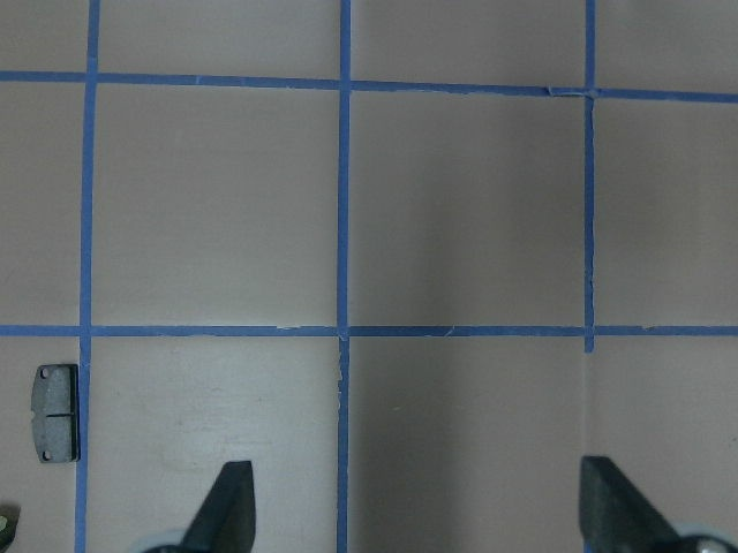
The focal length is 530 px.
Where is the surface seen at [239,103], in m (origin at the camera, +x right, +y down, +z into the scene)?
(-0.127, -0.169, 0.513)

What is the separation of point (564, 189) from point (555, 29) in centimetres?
16.2

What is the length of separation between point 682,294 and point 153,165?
533 millimetres

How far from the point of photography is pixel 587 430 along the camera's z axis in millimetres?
525

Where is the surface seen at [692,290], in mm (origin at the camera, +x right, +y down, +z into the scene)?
(322, 12, 537)

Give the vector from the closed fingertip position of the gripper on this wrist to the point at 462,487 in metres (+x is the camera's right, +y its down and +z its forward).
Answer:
(0.075, 0.144, 0.355)

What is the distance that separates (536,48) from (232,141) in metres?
0.315

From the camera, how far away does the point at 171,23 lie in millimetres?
511

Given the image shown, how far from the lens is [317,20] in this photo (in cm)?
52.1

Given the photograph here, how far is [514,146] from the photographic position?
1.737 feet

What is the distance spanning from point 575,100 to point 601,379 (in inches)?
10.99

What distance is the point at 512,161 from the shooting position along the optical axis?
20.83 inches

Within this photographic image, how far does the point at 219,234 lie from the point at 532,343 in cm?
32.0

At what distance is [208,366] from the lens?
50.4 cm

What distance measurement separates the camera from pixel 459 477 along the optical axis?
0.516 m

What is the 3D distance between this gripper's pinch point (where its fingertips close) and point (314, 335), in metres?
0.358

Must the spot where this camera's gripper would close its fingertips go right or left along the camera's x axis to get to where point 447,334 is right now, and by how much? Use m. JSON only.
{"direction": "right", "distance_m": 0.061}

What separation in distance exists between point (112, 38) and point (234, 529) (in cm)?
52.3

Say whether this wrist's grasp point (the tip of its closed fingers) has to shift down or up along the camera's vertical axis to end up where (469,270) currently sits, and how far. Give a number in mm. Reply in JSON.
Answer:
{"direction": "up", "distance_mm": 66}

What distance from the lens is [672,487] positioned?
530mm

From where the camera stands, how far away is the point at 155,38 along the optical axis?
51.0 cm

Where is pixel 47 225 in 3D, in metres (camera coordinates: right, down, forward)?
(-0.303, -0.050, 0.498)
